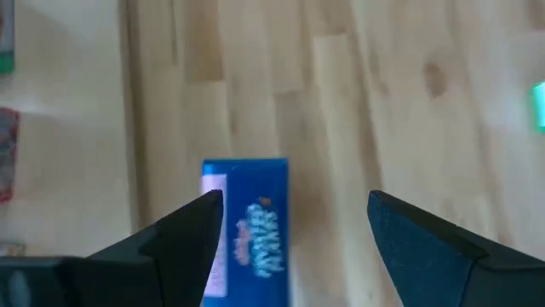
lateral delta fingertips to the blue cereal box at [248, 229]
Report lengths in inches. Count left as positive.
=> 0.9
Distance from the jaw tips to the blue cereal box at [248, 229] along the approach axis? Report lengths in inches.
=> 0.3
